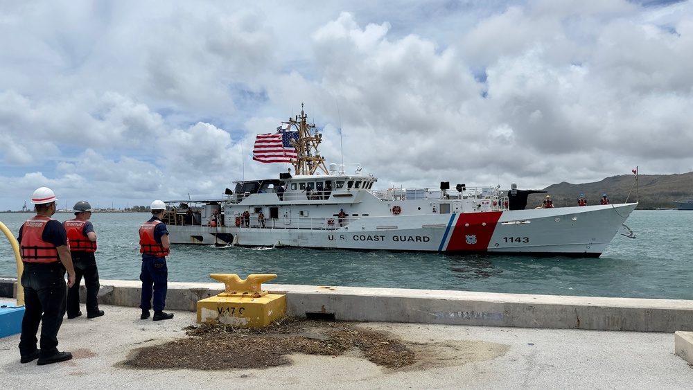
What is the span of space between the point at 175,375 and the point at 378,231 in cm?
1806

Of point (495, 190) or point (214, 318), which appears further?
point (495, 190)

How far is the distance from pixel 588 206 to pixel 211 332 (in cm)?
1827

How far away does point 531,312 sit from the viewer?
4.60 metres

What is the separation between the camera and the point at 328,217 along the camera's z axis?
23.4m

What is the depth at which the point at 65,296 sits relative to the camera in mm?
3975

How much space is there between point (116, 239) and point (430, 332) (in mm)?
41136

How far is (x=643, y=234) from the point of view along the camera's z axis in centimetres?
3781

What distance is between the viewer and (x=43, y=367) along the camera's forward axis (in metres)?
3.58

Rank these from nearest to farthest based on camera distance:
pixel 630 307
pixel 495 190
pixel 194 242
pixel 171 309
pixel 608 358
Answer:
pixel 608 358, pixel 630 307, pixel 171 309, pixel 495 190, pixel 194 242

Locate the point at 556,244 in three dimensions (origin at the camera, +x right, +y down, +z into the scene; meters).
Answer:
(9.10, 2.13, 19.30)

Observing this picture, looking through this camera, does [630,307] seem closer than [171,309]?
Yes

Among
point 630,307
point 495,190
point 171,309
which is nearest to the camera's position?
point 630,307

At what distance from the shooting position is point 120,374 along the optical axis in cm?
340

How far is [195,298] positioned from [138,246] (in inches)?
1044

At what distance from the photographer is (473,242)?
1969 centimetres

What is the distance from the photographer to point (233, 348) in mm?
3945

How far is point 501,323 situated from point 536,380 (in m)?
1.47

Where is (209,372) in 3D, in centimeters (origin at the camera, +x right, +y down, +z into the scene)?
(-105, 136, 342)

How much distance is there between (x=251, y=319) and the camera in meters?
4.59

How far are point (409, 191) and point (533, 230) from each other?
18.9 feet

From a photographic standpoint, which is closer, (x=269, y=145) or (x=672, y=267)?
(x=672, y=267)

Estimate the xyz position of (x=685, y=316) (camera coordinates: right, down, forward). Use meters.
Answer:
(3.28, 1.18, 4.31)
